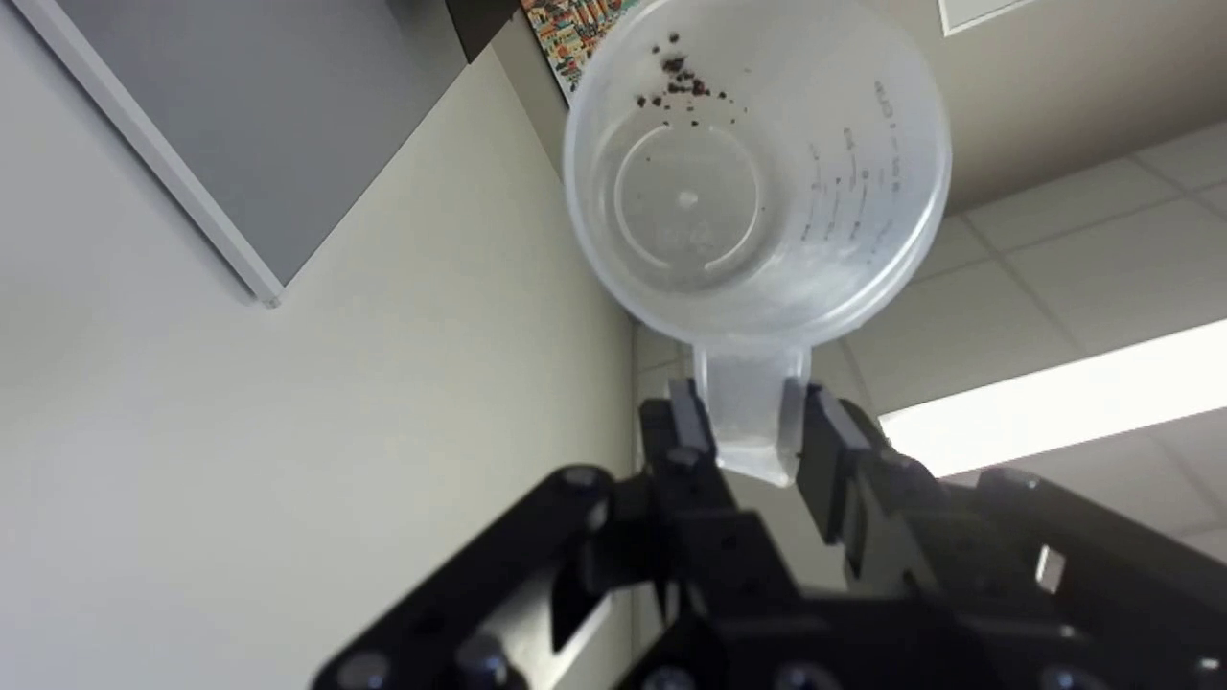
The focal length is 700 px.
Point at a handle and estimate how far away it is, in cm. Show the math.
Position in the image: (752, 388)
Edge pixels: (750, 476), (751, 356)
Size in the image = sqrt((751 - 750)**2 + (476 - 356)**2) = 120 px
Real size ~ 3.1 cm
Depth = focal length * real size / size in the image = 700 * 3.1 / 120 = 18.1 cm
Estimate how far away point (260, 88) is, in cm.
101.9
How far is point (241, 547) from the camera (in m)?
0.791
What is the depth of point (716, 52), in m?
0.177
